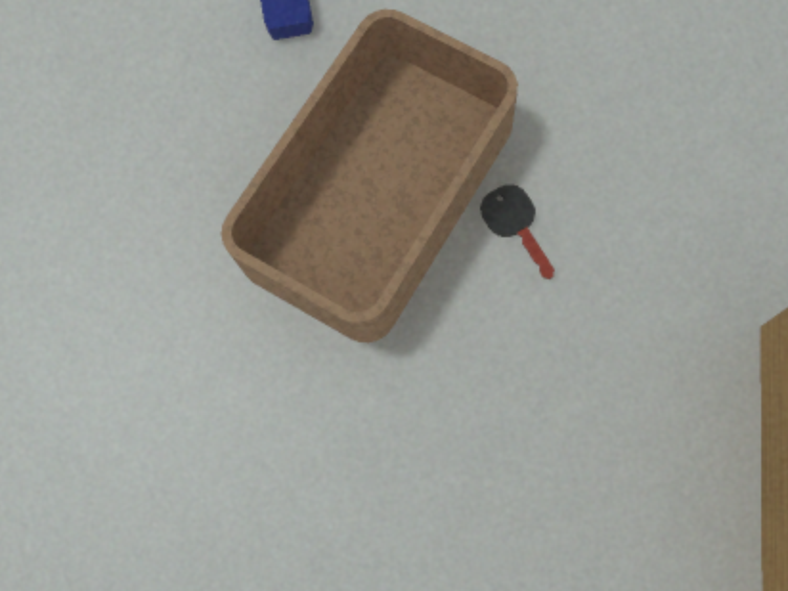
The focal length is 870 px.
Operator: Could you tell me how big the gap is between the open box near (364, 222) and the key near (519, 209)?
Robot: Approximately 0.2 in
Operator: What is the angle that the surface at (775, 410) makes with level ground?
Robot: Approximately 90°
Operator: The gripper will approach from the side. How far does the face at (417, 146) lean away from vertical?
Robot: Approximately 90°
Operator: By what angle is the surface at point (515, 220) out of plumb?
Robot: Approximately 89°
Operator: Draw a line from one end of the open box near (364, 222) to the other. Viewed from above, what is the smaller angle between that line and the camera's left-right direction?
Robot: Approximately 59°
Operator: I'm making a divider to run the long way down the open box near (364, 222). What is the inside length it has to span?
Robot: Approximately 5.7 in
